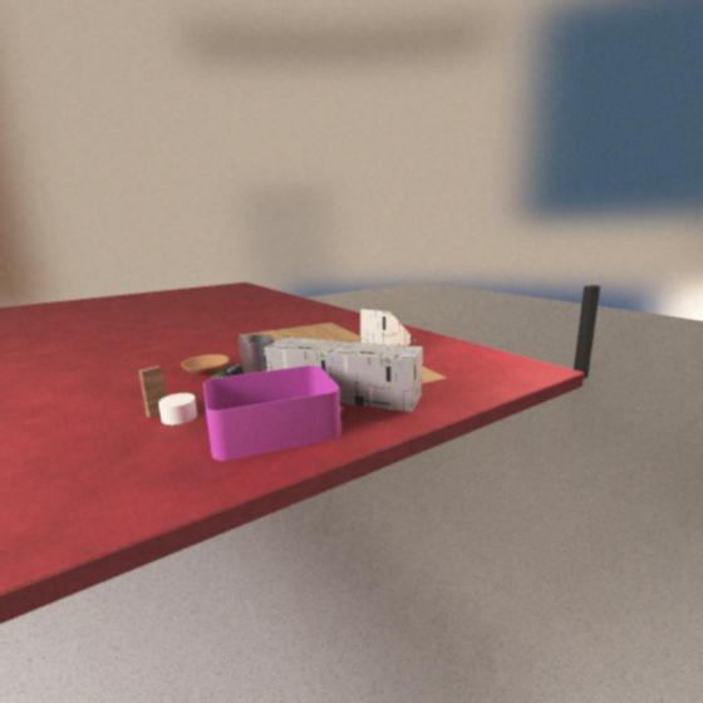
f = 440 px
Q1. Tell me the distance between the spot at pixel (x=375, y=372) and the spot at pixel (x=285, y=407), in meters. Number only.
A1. 0.17

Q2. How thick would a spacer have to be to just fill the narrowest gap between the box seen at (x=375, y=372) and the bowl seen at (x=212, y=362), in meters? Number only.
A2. 0.14

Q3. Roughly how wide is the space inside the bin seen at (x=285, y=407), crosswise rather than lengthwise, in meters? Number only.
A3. 0.12

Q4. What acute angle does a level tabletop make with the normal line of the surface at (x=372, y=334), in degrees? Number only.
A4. 0

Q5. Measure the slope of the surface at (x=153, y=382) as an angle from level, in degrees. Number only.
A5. 90

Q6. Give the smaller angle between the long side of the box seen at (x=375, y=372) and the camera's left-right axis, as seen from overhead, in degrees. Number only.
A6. 20

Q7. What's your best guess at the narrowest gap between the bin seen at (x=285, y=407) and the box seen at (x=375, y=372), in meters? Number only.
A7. 0.02

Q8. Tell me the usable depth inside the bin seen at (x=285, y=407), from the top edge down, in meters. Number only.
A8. 0.06

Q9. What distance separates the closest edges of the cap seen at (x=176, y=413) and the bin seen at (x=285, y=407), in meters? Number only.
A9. 0.04

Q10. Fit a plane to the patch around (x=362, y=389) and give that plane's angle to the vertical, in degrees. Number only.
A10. 0

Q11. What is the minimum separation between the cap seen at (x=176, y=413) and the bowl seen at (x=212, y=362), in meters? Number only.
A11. 0.14

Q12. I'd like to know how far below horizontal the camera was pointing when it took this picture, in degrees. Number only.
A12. 17

